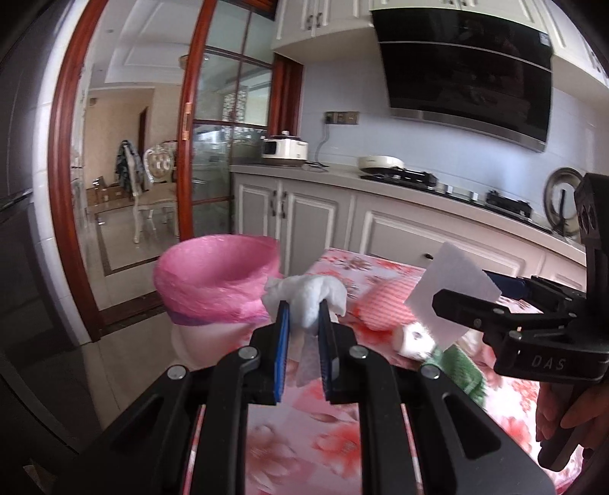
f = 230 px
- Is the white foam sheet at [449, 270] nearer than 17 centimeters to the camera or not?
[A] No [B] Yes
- B
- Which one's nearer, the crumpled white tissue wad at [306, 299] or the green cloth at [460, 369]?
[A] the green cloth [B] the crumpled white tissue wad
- B
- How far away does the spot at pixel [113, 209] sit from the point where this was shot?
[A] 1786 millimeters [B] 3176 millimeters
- B
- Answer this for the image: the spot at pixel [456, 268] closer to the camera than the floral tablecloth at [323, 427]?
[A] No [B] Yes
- B
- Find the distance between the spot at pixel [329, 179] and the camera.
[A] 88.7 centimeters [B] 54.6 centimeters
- A
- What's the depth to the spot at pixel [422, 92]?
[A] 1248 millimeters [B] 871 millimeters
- B
